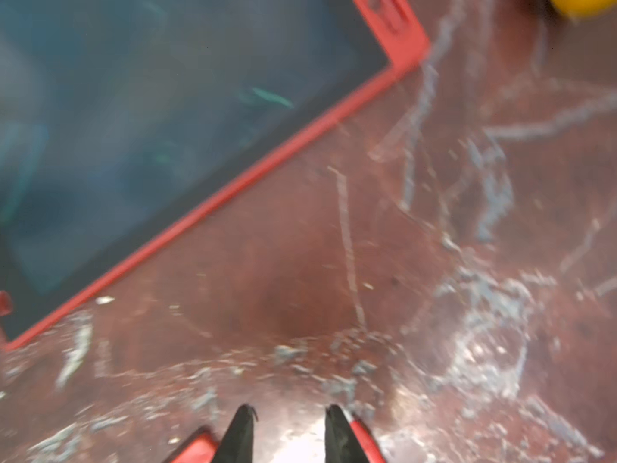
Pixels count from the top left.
> tcp to the red-framed tablet at pixel (85,121) along the approach axis, how far
No need to be exact. Reply in plain English.
Still 3 in.
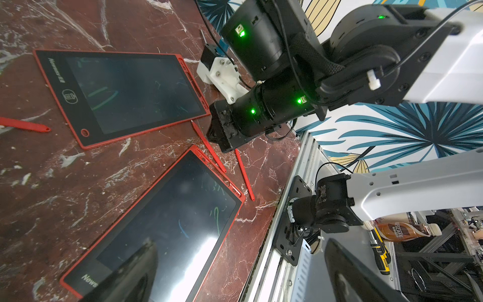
> tcp to the red stylus at pixel (195,126) along the approach axis, how far
No need to be exact. Reply in plain English.
Still 10 in.
